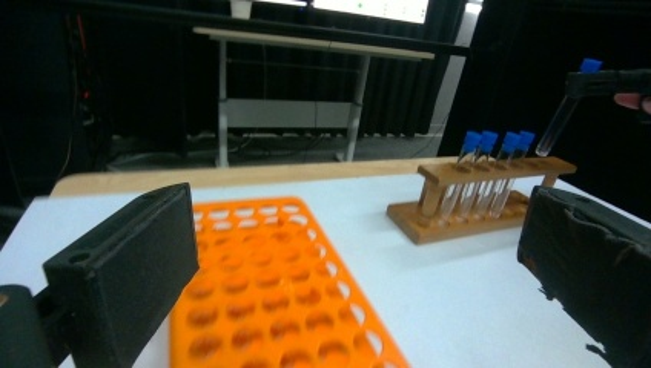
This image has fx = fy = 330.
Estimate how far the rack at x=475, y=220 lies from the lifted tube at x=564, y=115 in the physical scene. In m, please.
I get 0.16 m.
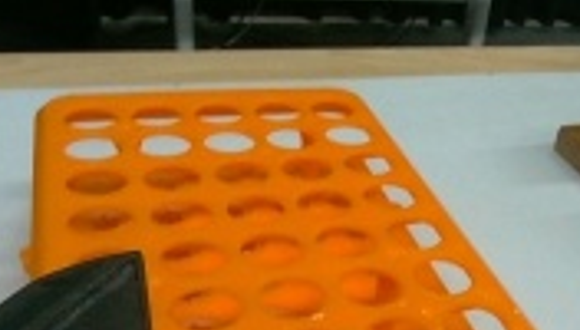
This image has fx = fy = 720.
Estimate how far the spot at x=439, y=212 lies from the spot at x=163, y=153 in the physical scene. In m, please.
I get 0.10 m.
